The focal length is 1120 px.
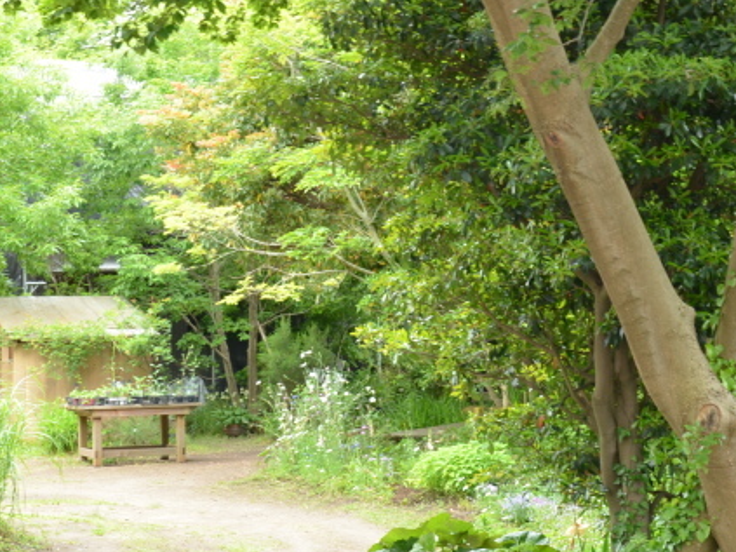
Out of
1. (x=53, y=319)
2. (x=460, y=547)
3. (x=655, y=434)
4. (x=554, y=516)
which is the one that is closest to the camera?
(x=655, y=434)

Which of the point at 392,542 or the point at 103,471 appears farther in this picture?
the point at 103,471

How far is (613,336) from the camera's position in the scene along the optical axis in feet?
15.5

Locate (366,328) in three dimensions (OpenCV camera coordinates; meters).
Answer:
(-0.01, 0.36, 7.79)

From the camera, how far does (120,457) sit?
1523 centimetres

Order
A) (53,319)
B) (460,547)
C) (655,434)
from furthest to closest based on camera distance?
(53,319) → (460,547) → (655,434)

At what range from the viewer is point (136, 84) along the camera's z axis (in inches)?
835

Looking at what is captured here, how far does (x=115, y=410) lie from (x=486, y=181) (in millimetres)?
10211

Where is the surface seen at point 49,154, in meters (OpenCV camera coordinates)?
(-5.15, -1.97, 17.82)

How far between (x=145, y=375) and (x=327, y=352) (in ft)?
10.1

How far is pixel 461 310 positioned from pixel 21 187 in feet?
43.3

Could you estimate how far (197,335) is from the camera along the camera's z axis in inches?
764

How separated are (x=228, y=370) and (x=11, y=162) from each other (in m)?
4.97

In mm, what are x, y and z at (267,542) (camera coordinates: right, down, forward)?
(-849, 2246, 9305)

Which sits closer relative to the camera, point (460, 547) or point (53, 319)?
point (460, 547)

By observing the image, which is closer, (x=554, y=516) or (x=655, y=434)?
(x=655, y=434)

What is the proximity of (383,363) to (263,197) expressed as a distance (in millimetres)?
6329

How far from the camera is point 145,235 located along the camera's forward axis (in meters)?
19.8

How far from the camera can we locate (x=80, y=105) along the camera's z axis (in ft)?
63.3

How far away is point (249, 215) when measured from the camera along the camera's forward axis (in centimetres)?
1324

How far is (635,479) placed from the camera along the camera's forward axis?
483 centimetres

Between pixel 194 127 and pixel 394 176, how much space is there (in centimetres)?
790

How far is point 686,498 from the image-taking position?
4101 mm
